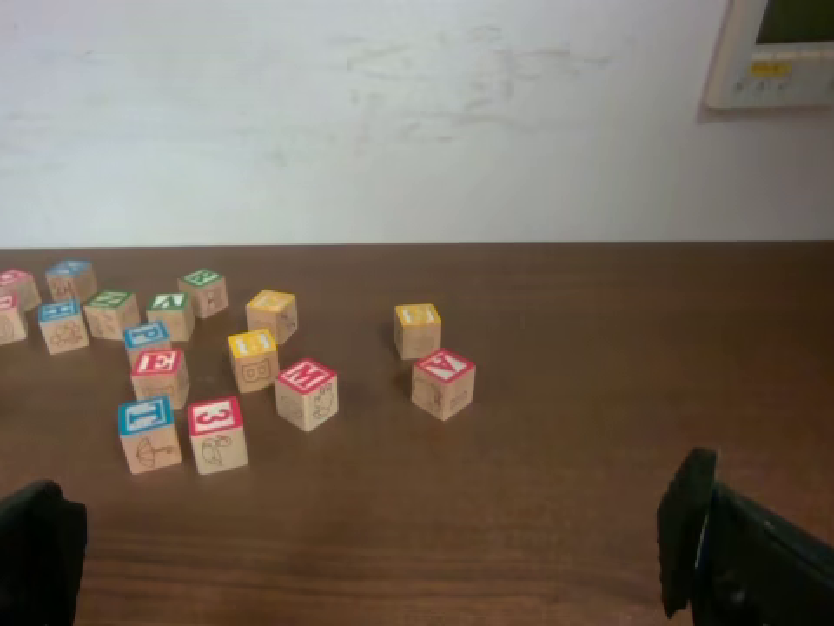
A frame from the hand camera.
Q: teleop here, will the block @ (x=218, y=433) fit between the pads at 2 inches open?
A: yes
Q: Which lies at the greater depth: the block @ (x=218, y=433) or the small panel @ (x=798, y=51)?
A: the small panel
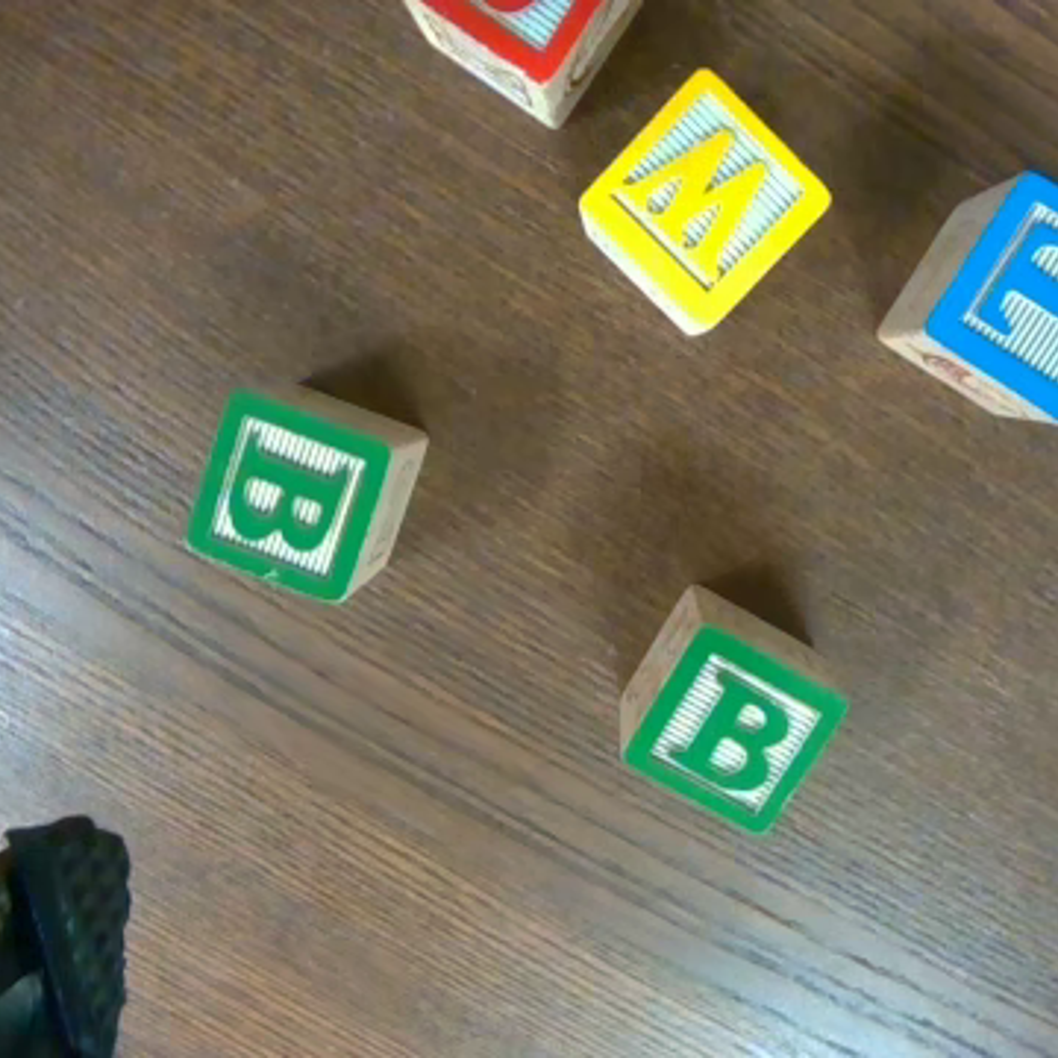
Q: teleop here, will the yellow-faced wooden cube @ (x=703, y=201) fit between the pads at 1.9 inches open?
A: yes
